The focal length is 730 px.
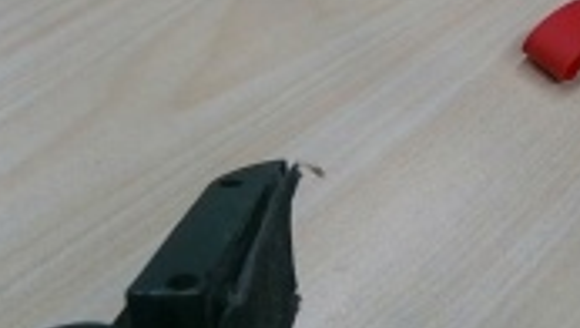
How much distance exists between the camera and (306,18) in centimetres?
23.7

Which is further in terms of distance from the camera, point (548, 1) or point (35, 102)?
point (548, 1)

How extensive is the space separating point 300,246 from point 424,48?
81 millimetres

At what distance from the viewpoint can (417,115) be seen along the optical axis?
0.692 feet

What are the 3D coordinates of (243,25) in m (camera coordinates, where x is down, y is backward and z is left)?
(-0.044, -0.236, 0.014)

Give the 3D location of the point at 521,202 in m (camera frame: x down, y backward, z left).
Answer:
(0.011, -0.191, -0.063)

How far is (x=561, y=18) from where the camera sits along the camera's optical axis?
0.217m

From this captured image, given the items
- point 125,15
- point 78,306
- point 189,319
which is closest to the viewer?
point 189,319

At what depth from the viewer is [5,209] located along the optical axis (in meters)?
0.198

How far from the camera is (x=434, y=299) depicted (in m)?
0.176

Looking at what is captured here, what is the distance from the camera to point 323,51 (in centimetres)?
22.7

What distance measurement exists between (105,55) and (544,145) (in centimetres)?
13.3

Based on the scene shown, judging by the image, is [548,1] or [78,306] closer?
[78,306]

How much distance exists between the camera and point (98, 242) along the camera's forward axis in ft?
0.623

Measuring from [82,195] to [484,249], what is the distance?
0.104 meters

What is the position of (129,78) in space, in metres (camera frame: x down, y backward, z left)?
(-0.025, -0.223, 0.045)

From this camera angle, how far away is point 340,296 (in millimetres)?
178

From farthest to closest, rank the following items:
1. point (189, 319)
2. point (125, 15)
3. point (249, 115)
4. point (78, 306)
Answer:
point (125, 15) > point (249, 115) > point (78, 306) > point (189, 319)

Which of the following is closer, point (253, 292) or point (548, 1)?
point (253, 292)

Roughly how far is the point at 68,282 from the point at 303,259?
0.055 m

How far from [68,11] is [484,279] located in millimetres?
152

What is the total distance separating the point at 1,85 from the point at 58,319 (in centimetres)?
7.8

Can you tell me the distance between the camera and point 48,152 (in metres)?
0.208
